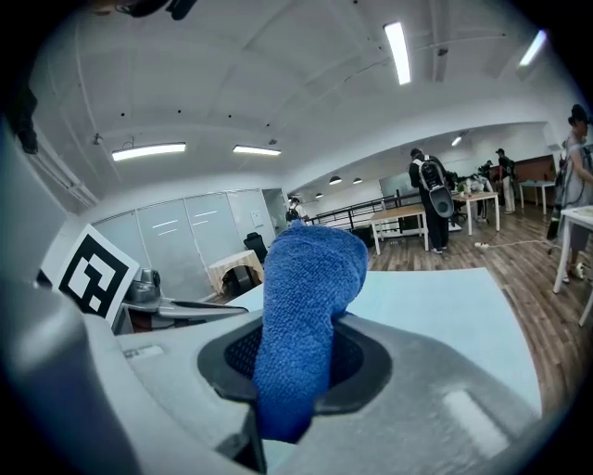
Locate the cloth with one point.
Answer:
(301,307)

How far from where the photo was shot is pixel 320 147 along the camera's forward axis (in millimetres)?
3513

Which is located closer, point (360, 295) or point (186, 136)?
point (360, 295)

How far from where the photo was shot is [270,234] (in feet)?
13.11

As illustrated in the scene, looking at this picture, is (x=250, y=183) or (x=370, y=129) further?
(x=250, y=183)

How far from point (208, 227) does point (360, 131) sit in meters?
4.26

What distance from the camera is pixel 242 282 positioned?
10.041ft

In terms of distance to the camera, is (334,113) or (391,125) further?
(334,113)

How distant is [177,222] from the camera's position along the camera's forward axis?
2394mm

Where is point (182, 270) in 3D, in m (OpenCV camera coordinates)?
(-2.429, 0.651, 2.364)

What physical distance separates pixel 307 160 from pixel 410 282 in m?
4.28

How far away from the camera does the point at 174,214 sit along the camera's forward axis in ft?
7.75

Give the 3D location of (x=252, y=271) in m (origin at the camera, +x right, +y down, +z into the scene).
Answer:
(-0.979, 0.677, 2.799)

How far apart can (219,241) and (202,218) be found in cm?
65.3

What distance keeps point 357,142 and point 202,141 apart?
3629 mm

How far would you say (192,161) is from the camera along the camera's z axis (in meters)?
2.62

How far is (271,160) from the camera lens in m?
4.23

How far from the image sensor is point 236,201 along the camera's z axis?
3.39 metres
